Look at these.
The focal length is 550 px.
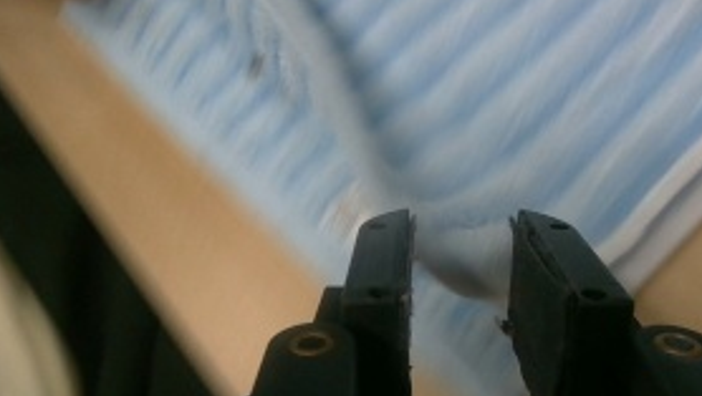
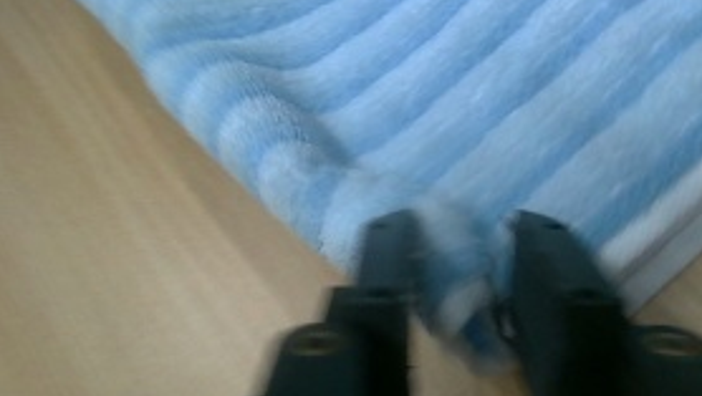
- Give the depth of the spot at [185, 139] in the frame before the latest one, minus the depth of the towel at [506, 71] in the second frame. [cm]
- 7.1 cm
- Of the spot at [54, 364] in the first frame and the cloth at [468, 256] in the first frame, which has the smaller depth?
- the cloth at [468, 256] in the first frame
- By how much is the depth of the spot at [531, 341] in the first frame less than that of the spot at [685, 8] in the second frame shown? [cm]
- 3.8 cm
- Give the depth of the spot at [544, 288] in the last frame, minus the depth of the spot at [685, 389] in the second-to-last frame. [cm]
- 2.1 cm
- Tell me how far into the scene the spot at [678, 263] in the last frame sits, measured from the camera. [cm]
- 10.9 cm
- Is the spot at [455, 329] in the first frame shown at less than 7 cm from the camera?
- no
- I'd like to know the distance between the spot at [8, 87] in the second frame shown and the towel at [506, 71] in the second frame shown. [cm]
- 19.6 cm
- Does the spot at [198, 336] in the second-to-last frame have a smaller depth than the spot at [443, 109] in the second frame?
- no
